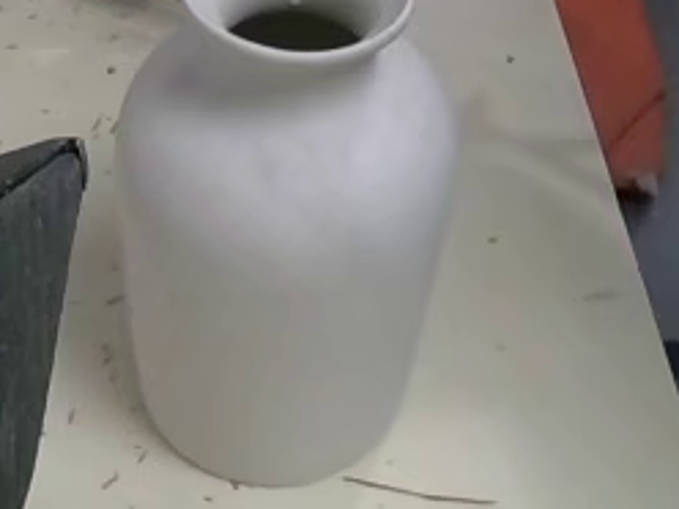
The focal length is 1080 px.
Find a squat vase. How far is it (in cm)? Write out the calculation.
Location: (275, 206)
Opposite edges: (119, 178), (444, 224)
Size in the image = sqrt((444 - 119)^2 + (224 - 178)^2) = 328 px
Real size: about 7.0 cm
Distance from the camera = focal length * real size / size in the image = 1080 * 7.0 / 328 = 23.0 cm
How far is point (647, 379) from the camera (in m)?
0.301
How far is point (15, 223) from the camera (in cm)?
8.6
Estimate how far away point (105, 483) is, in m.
0.273
